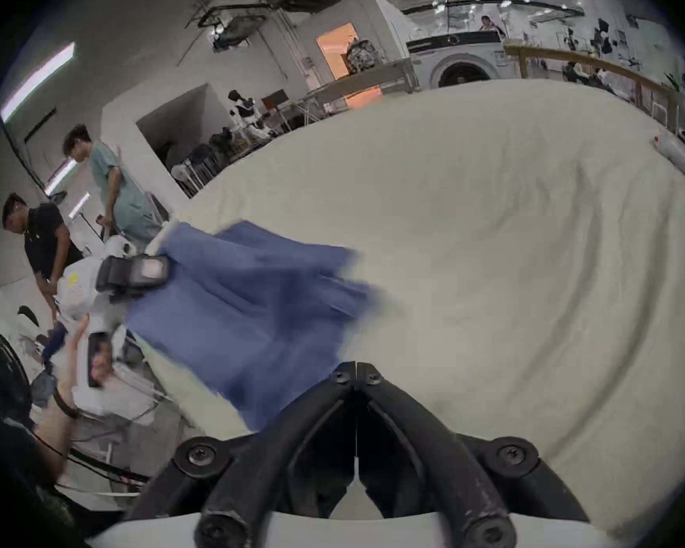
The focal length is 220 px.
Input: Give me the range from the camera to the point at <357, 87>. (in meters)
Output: 1.236 meters.
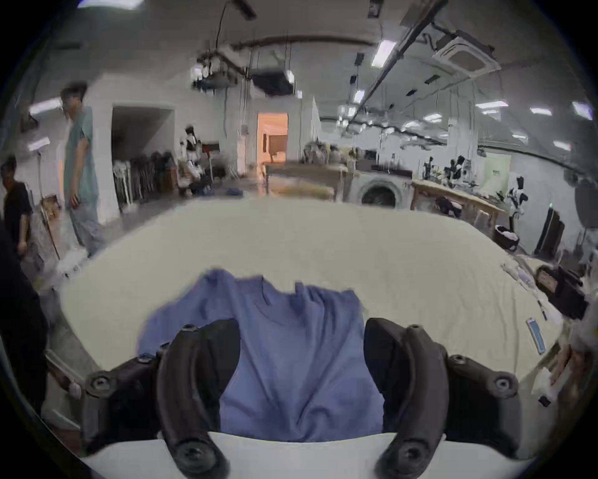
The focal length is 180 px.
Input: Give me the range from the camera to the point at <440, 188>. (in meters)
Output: 1.403 meters.
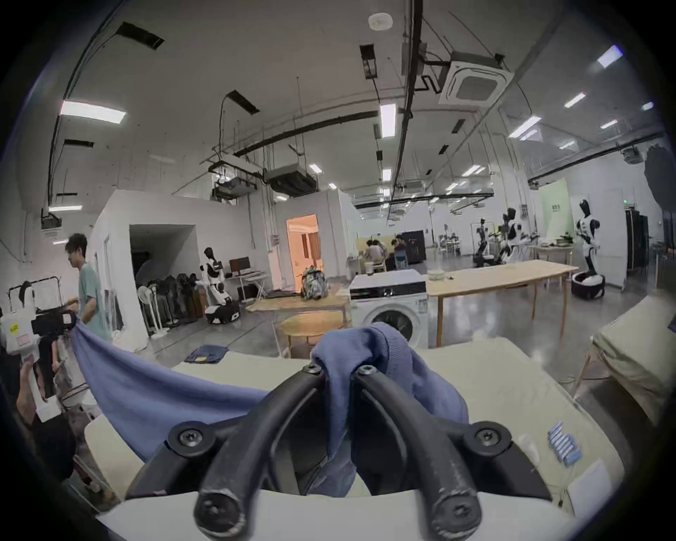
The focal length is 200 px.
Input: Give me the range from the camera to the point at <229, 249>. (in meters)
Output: 5.437 meters.
